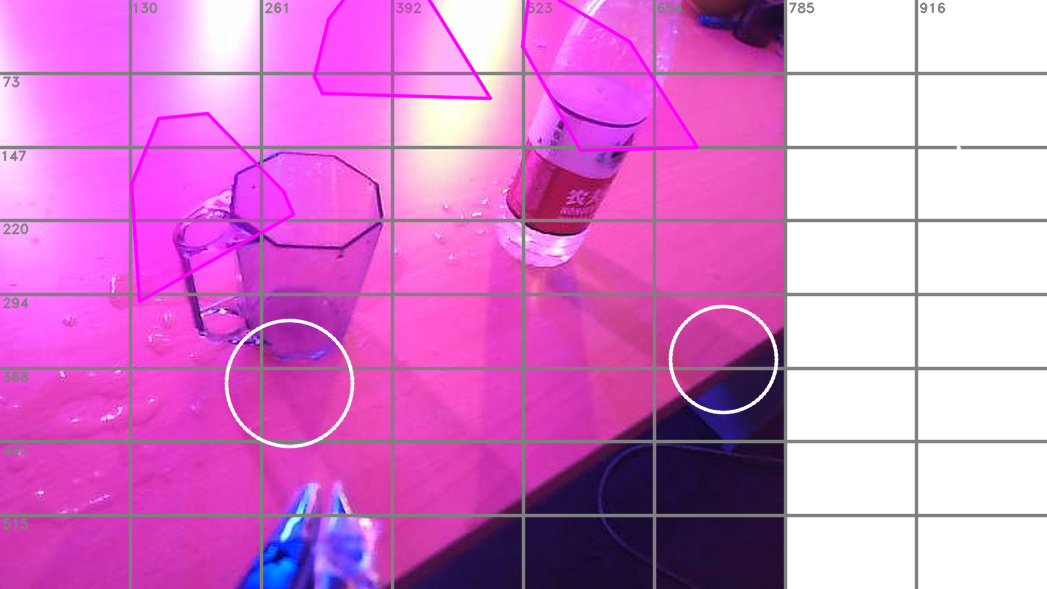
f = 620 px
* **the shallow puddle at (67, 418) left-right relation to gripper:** Left
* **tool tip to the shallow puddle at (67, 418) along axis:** 0.178 m
